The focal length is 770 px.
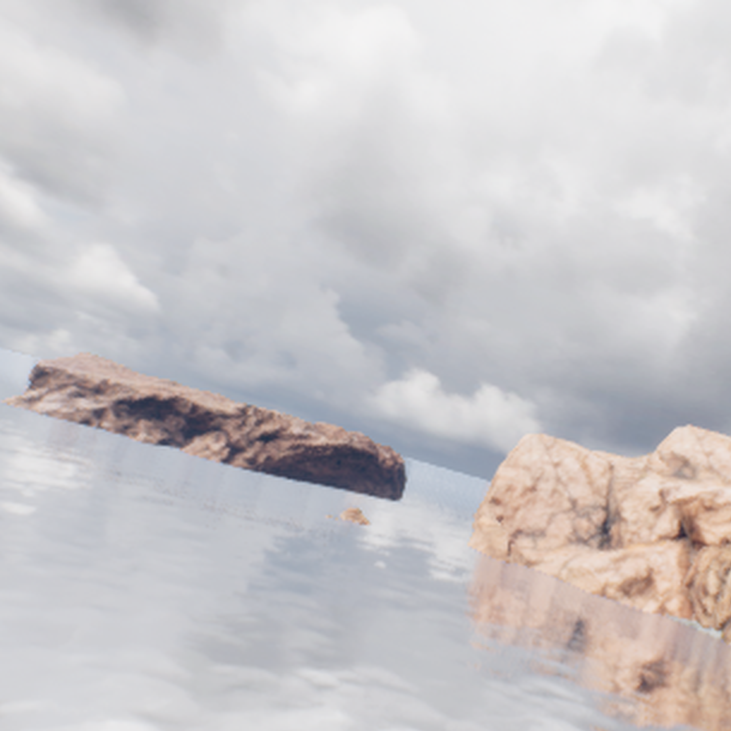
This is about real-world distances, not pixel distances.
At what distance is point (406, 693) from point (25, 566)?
36556 mm

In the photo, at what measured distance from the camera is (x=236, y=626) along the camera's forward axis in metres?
71.5

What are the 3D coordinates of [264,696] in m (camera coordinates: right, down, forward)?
(-6.81, 24.69, 57.30)

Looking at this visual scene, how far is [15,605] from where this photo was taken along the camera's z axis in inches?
2526

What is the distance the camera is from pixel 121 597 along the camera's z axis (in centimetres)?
7200

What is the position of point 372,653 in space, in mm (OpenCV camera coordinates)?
(1339, 28029, 73276)

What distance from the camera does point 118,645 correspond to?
60.6 meters

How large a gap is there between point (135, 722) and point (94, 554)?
3763cm

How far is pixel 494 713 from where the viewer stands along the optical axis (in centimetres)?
6474

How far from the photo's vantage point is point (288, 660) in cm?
6589

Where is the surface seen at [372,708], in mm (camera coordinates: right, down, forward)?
(1086, 27166, 59691)

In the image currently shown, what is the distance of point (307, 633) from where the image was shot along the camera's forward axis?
244ft

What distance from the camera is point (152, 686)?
5468cm

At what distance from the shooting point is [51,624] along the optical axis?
203 ft

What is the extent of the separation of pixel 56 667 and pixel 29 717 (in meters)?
7.66
